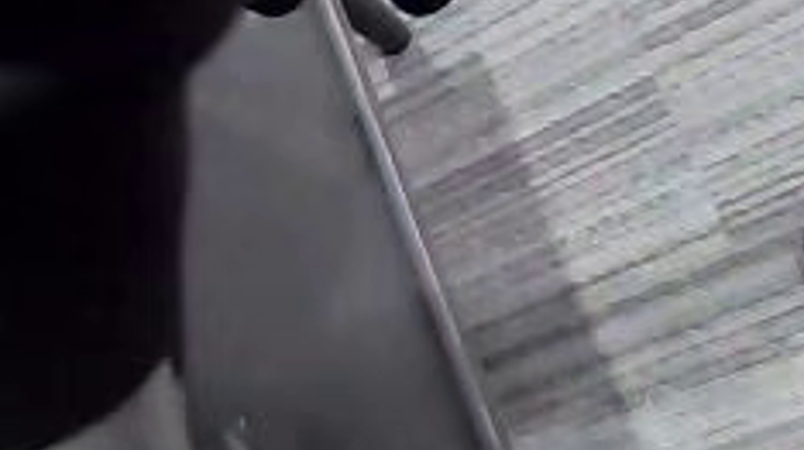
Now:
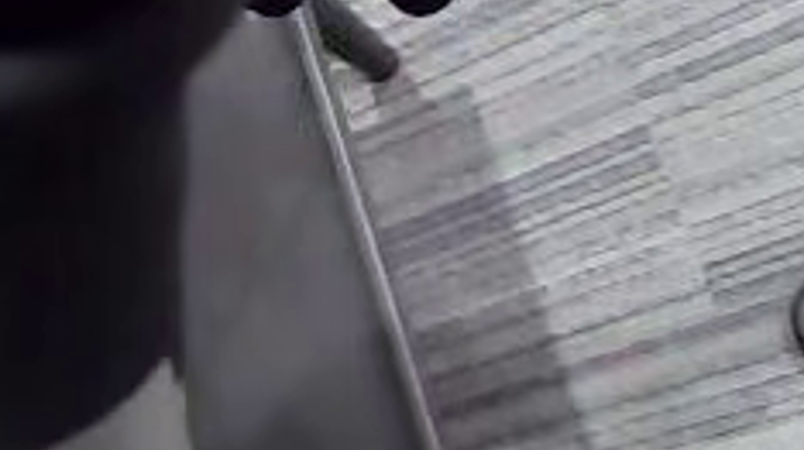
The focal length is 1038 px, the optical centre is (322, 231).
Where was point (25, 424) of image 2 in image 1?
on the gripper
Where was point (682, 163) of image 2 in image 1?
[689, 108]
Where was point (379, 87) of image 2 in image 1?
[393, 60]
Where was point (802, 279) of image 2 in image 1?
out of view
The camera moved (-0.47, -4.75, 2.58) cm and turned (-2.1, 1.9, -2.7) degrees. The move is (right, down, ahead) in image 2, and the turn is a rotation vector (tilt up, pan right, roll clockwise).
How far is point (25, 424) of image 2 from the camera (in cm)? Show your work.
Same point in image 1: it moves with the camera, so can't triangulate
Estimated depth ≈ 6.8 cm
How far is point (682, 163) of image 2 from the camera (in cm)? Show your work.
Same point in image 1: (689, 108)
Lens distortion: small
With the camera's turn undone = (689, 108) rotated by (2.1, -1.9, 2.7) degrees = (659, 87)
Disparity in y = 87 - 163 = -76 px
Pixels from centre = 87 - 231 = -144 px
Depth = (focal length × move down - pixels from centre × move ahead) / disparity = (1038 × (-4.75) - (-144) × 2.58) / (-76) = (-4930.5 - (-371.52)) / (-76) = -4558.98 / (-76) = 60.0 cm
